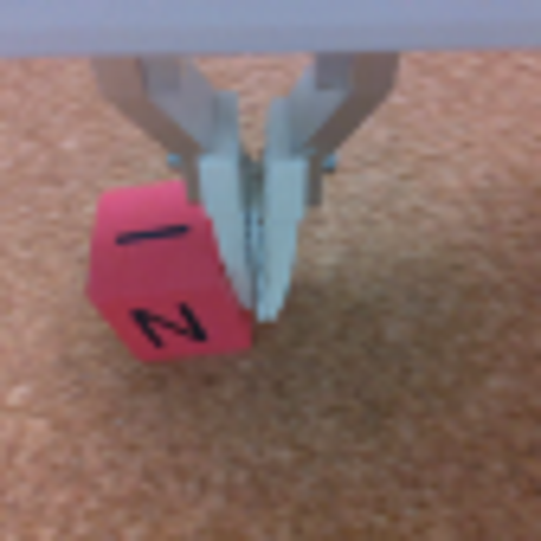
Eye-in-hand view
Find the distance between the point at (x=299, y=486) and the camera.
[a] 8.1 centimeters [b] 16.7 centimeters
[b] 16.7 centimeters

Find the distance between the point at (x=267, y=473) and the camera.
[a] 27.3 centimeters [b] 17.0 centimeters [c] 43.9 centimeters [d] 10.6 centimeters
[b] 17.0 centimeters

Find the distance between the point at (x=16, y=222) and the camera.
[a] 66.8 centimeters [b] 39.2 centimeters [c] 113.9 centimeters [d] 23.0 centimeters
[d] 23.0 centimeters

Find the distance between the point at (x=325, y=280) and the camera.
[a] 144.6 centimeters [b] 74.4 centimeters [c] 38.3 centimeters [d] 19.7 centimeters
[d] 19.7 centimeters

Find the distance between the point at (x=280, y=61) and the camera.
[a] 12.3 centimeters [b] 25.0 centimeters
[b] 25.0 centimeters

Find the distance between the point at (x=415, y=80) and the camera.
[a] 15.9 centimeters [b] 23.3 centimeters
[b] 23.3 centimeters

